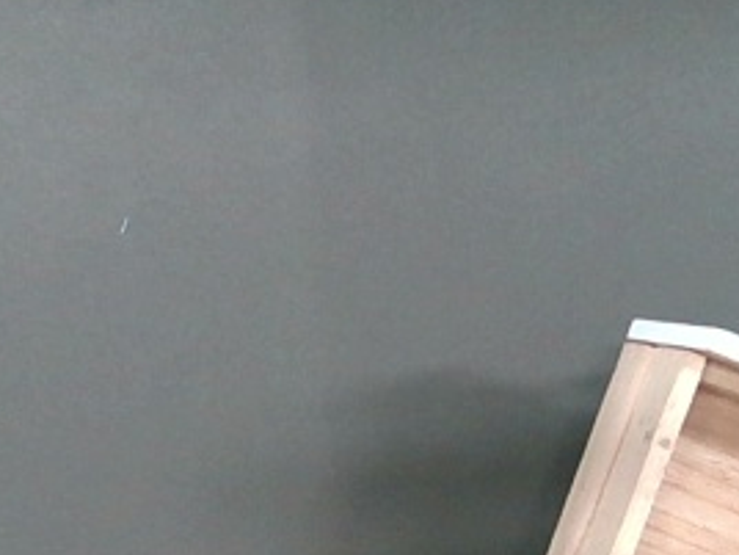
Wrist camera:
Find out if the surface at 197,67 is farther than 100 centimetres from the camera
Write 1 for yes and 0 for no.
0
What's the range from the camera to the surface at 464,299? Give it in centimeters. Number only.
57.5
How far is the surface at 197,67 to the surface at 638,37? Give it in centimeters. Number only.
22.5
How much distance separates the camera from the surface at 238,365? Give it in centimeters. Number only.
56.2
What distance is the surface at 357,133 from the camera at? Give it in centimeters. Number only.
56.3
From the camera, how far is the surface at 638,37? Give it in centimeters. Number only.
57.7
